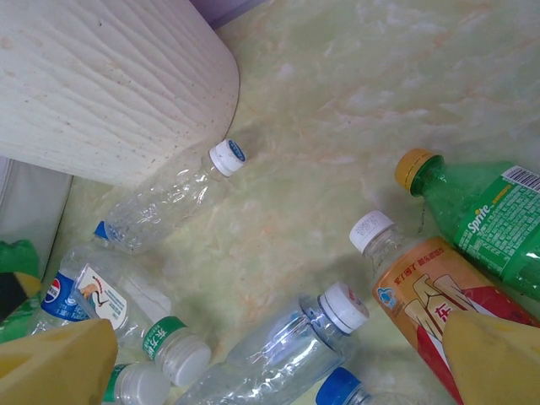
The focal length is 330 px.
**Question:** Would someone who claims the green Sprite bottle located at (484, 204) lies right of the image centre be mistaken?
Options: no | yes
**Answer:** no

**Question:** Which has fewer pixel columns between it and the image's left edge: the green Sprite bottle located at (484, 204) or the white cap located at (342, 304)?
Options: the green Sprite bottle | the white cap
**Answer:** the white cap

